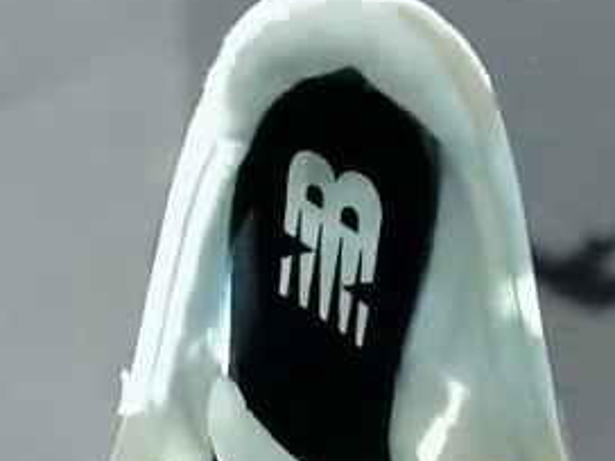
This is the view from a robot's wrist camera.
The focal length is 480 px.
In camera coordinates, the spot at (527,109) has a depth of 17.4 centimetres.
Looking through the camera, the spot at (548,231) is about 17.6 centimetres away.
From the spot at (548,231) to the spot at (602,247) it is 2.7 centimetres.
As the crow flies, the spot at (527,109) to the spot at (593,141) is 3.2 centimetres.
The distance between the lens and the spot at (593,141) is 17.1 centimetres.
From the lens, the spot at (57,211) is about 19.8 centimetres away.
